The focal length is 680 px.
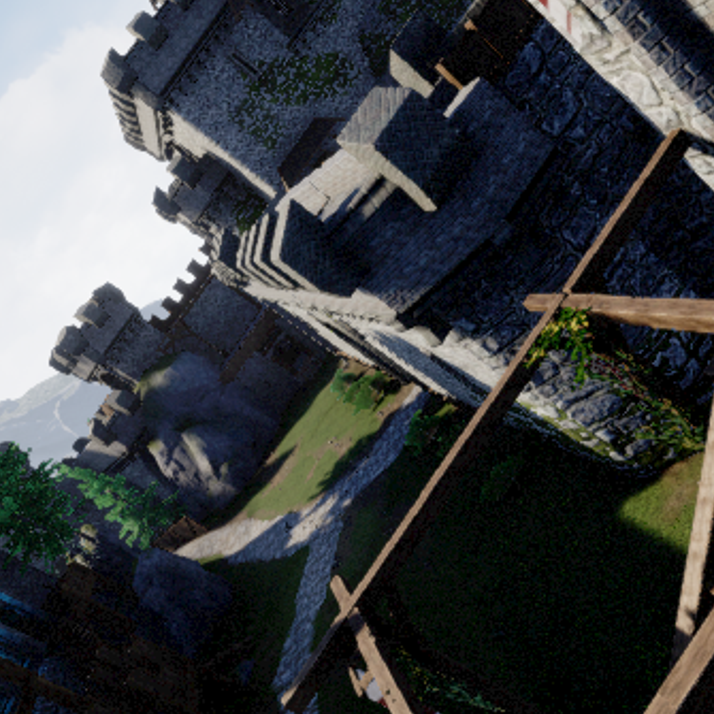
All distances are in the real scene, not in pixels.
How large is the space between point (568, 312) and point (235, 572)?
36164 mm

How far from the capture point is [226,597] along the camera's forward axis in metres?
39.0

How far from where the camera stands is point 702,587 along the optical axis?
10.5 m

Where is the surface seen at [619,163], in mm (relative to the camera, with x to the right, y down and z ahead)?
(6017, -4425, 15712)

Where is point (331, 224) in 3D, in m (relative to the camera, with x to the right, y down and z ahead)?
(-0.54, -2.82, 14.79)

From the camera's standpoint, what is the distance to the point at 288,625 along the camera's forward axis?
95.4 ft

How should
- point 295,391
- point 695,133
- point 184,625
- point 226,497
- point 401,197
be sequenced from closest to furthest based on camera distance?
point 695,133
point 401,197
point 184,625
point 226,497
point 295,391

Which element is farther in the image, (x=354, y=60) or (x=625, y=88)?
(x=354, y=60)

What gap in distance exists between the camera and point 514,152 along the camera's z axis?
14.0 m

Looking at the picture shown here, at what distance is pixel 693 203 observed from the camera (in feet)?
51.5

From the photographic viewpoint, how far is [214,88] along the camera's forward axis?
4528 cm

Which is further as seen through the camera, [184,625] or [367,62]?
[367,62]

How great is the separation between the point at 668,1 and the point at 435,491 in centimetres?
765

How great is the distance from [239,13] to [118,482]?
113ft

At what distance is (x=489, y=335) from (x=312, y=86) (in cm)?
3567

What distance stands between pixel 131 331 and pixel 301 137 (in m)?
22.4

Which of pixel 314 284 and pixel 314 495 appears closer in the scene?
pixel 314 284

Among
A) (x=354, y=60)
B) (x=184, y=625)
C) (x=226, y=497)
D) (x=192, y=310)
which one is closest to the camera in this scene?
(x=184, y=625)

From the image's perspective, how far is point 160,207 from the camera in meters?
51.1

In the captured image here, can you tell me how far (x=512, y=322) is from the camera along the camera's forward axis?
16051mm

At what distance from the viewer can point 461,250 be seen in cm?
1453

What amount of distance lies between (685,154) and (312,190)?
1824 centimetres

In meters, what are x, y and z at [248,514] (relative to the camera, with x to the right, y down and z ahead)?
(-7.41, 10.83, 46.33)
